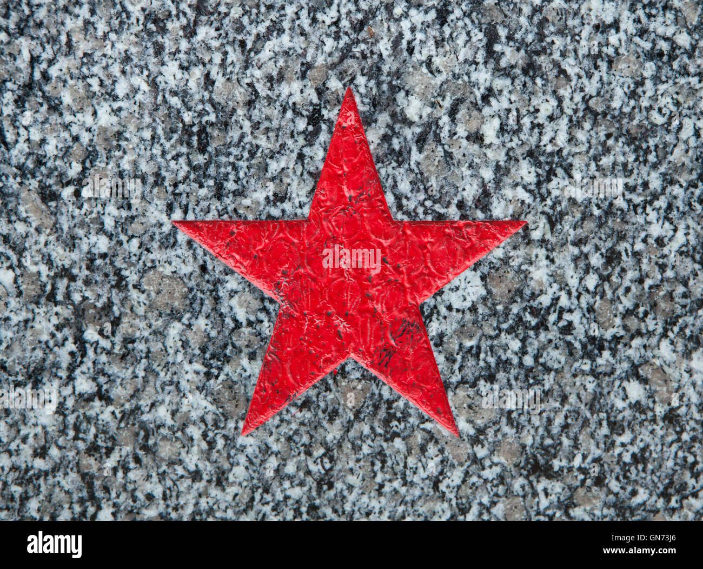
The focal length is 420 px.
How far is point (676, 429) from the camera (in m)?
0.14
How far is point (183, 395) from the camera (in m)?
0.14
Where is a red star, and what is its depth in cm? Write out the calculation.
Location: (348, 280)
Edges: (345, 359), (351, 92)
Apparent span = √((351 − 345)² + (359 − 92)²) = 267 px
Actual span ≈ 8.3 cm
Depth = focal length × actual span ÷ apparent span = 420 × 8.3 ÷ 267 = 13.1 cm
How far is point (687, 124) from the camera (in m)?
0.13
